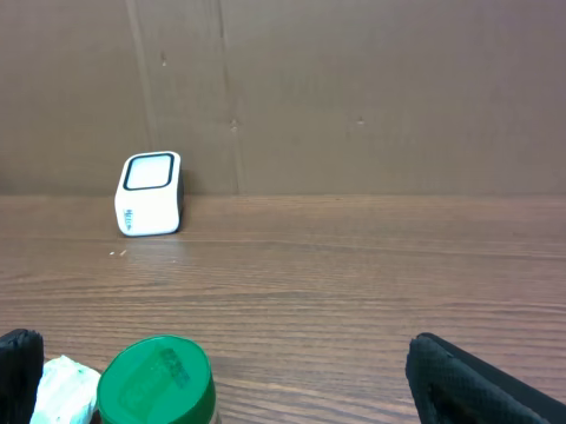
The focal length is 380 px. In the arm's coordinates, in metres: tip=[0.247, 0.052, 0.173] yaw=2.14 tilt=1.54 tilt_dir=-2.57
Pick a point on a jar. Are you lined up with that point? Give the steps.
Jar: at (155, 390)
Where the gripper would land if lowered straight down: below the image
Offset right in the image ≈ -0.051 m
Offset up in the image ≈ 0.076 m
Image right, in the arm's axes = (cos(yaw), sin(yaw)) = (cos(2.14), sin(2.14)) = (-0.539, 0.842)
Image up, in the arm's axes = (-sin(yaw), cos(yaw)) = (-0.842, -0.539)
Move = offset right · image right + offset up · image up = -0.051 · (-0.539, 0.842) + 0.076 · (-0.842, -0.539) = (-0.037, -0.084) m
Target = tip + move = (0.247, 0.052) + (-0.037, -0.084) = (0.210, -0.032) m
Distance to move = √((-0.037)² + (-0.084)²) = 0.092 m
Lined up (within 0.02 m)? 0.092 ≥ 0.02, so no
